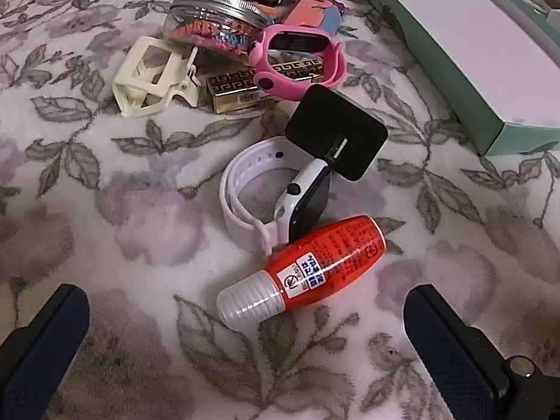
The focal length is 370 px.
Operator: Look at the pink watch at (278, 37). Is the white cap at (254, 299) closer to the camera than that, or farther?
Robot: closer
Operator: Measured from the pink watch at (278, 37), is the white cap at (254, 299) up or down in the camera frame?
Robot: down
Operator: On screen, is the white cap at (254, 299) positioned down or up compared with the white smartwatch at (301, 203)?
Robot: down
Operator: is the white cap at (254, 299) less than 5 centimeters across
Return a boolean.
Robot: true
